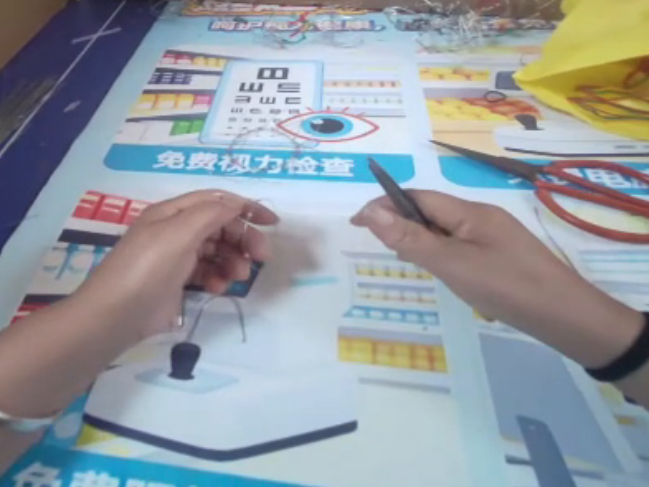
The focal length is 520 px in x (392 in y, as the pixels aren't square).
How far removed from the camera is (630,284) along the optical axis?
37.1cm

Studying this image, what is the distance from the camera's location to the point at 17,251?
0.36 metres

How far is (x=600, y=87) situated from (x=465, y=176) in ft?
0.60

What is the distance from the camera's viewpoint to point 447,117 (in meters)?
0.45

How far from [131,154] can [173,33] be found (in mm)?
253

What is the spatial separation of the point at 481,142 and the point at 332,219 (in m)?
0.15

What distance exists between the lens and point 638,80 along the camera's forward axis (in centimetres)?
47.0

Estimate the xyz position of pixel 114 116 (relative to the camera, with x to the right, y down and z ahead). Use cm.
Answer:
(-19.6, -15.1, 45.0)

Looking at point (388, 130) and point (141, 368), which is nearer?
point (141, 368)

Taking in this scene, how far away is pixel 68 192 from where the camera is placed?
390 millimetres

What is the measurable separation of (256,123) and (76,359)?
11.10 inches

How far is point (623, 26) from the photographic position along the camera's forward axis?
41.8 cm

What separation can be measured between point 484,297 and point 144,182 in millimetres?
258

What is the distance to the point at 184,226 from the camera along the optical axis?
27.1cm

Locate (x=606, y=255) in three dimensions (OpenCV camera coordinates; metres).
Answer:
(0.172, 0.004, 0.381)

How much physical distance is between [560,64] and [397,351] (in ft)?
1.02

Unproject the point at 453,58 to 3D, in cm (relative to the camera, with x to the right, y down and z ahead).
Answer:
(13.5, -24.3, 51.1)

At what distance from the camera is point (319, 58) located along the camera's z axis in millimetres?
505

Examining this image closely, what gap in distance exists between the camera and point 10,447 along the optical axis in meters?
0.26
